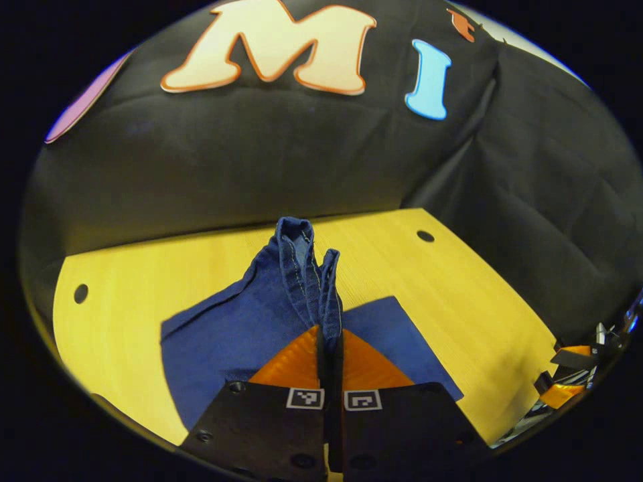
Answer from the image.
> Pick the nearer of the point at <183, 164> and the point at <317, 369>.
It looks like the point at <317, 369> is nearer.
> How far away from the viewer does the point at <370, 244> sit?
Depth: 17.2 inches.
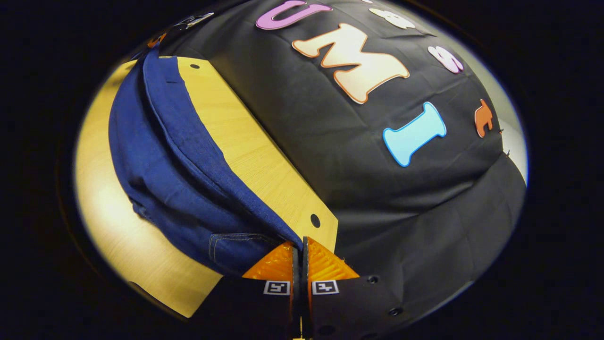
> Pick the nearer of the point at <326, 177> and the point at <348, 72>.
It looks like the point at <348, 72> is nearer.
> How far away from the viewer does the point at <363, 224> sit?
Depth: 24.5 inches.
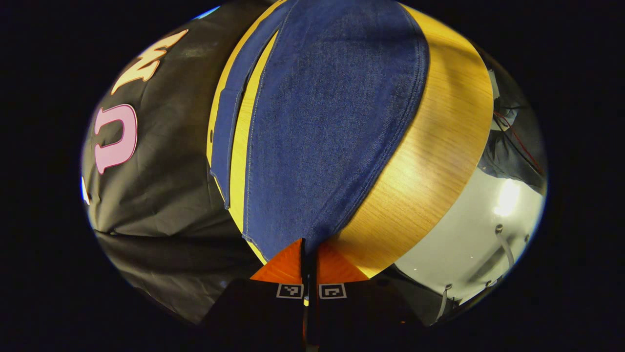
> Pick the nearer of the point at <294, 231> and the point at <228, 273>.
It looks like the point at <294, 231> is nearer.
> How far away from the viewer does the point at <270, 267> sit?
Depth: 3.4 inches.
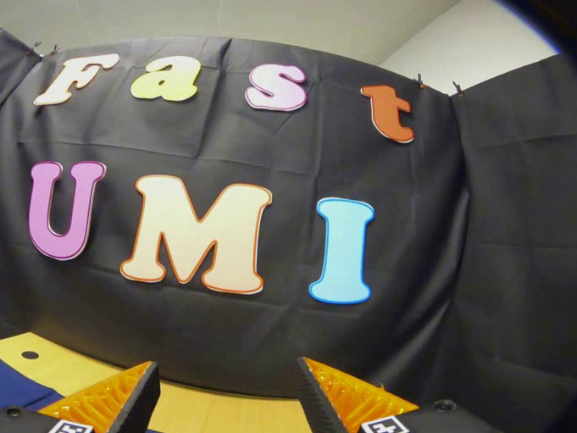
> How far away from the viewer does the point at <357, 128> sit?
Depth: 29.8 inches.
